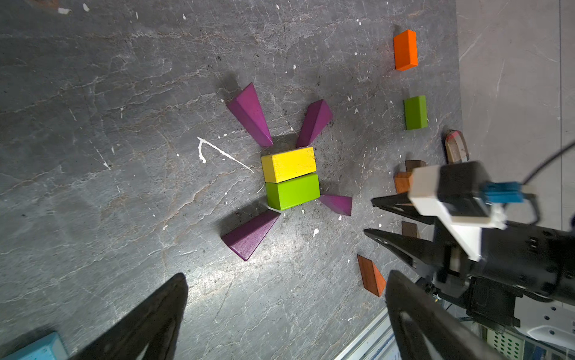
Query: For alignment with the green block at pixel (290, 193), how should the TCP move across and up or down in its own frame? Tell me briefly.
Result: Move 0.005 m right and 0.035 m down.
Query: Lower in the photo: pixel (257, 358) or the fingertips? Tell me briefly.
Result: In the photo, pixel (257, 358) appears lower than the fingertips.
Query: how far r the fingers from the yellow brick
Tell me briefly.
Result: 0.143 m.
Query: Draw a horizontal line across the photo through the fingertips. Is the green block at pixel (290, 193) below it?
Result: No.
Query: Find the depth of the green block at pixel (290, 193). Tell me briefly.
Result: Close to 0.229 m.
